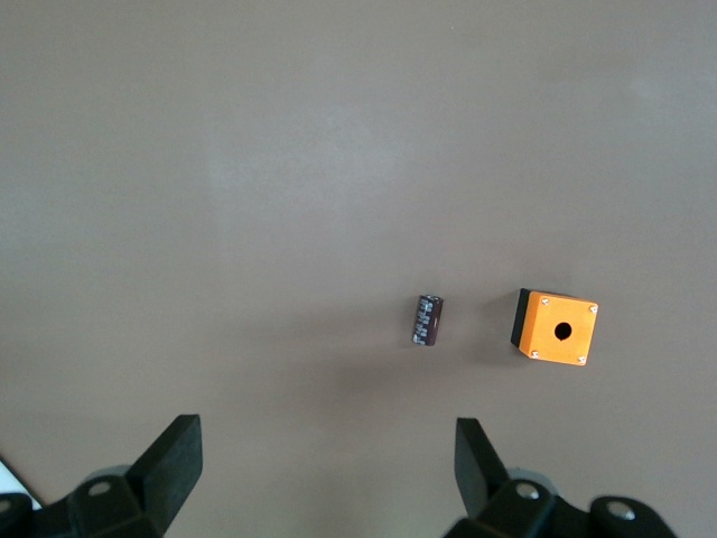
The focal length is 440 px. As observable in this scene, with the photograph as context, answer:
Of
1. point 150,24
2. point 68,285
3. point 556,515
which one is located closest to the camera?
point 556,515

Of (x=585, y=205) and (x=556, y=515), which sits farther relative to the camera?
(x=585, y=205)

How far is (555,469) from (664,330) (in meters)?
0.244

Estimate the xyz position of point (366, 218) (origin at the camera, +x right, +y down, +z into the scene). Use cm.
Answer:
(0.7, -6.8, 55.8)

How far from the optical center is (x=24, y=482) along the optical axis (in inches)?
23.69

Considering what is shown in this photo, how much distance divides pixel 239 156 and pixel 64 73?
9.26 inches

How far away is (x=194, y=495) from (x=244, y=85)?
56.0 cm

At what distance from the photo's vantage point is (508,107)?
1.777 feet

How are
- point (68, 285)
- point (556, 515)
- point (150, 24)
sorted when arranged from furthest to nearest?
point (68, 285), point (150, 24), point (556, 515)

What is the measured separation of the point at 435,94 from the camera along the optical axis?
539mm

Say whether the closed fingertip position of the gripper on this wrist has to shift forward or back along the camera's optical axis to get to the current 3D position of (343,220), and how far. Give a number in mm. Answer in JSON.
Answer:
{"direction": "forward", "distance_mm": 395}

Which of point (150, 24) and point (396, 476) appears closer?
point (150, 24)

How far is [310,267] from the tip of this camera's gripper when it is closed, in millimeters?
411

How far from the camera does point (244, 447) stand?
1.963 feet

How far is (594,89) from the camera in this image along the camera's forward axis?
0.540 metres

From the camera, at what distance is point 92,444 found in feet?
1.954

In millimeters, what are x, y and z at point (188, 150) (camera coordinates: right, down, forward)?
(-218, -151, 545)

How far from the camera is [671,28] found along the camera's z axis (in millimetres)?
532

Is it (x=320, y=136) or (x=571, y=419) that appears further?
(x=571, y=419)

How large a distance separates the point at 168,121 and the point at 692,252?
70.1cm

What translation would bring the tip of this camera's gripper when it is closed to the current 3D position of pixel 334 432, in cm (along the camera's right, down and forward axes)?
(-2.6, 16.3, 43.3)

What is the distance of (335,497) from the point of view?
0.610m

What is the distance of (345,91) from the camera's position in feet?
1.762

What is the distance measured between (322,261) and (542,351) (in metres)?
0.293

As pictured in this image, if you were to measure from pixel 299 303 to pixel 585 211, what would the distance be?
0.391 m

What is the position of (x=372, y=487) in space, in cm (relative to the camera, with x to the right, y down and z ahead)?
(1.6, 30.5, 60.8)

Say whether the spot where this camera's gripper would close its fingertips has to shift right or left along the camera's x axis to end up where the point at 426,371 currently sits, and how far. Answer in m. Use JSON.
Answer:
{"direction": "right", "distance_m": 0.099}
